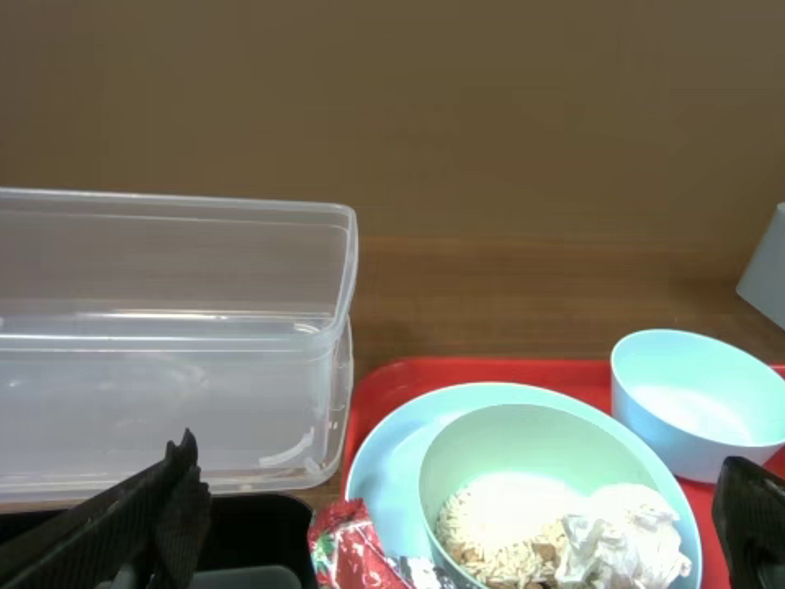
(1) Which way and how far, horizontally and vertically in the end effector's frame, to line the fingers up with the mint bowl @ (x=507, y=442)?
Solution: Right 2.7 cm and down 13.4 cm.
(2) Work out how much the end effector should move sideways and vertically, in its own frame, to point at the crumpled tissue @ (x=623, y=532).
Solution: Right 6.5 cm and down 10.4 cm.
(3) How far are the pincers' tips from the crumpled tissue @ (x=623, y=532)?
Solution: 14.5 cm.
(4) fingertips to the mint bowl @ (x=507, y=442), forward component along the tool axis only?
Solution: 16.2 cm.
